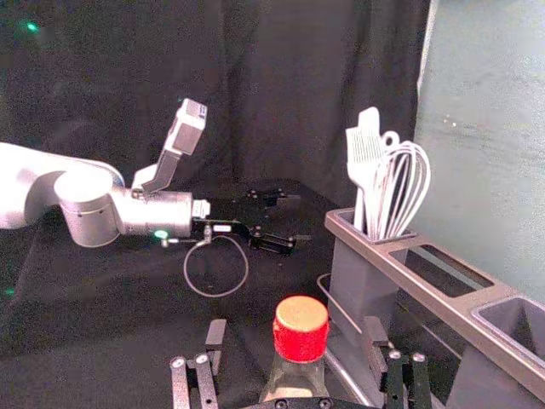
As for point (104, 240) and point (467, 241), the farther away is point (467, 241).
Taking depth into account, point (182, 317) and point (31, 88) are 59.0 centimeters apart.
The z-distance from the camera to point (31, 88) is 67.2 centimeters.
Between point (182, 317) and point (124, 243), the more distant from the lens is point (124, 243).
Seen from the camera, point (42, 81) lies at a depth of 67.2 centimeters.
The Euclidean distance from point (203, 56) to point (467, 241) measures 76.4 centimeters.
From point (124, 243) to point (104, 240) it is 17.3 centimeters.
